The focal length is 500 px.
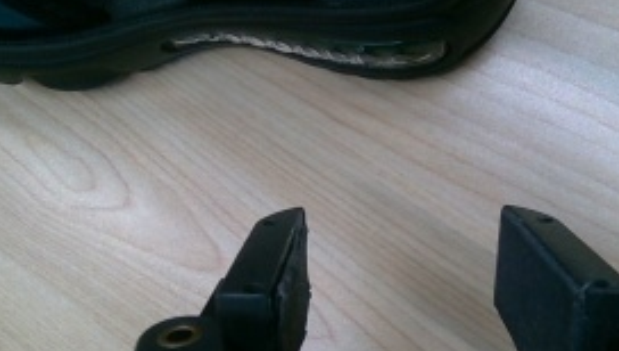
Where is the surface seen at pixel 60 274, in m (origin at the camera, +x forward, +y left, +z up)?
(0.164, 0.078, -0.032)

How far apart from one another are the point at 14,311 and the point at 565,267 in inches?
6.52

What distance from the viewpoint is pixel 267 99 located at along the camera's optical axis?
0.16 metres

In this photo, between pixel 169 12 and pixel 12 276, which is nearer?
pixel 169 12

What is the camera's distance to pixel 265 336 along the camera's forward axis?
0.07 m

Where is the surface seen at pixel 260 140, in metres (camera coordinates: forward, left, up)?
(0.155, 0.014, 0.011)

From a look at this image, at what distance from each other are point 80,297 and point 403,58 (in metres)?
0.12

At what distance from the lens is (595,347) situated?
0.212 feet

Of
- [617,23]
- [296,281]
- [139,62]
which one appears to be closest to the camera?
[296,281]

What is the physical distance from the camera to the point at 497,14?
12.9 cm

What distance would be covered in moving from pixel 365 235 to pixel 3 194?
12.1 centimetres

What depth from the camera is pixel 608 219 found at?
0.416 feet

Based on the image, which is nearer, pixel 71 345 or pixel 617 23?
pixel 617 23

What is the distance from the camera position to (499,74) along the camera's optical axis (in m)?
0.14

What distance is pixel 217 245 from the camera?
153 millimetres

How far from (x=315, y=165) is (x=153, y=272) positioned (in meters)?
0.06

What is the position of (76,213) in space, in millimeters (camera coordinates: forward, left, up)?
(166, 74, -12)

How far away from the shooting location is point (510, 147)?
137 mm

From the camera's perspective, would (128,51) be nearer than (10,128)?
Yes

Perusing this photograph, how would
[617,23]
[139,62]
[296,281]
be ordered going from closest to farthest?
[296,281] < [617,23] < [139,62]

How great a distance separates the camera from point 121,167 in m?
0.17

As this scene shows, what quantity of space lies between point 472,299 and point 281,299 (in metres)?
0.08
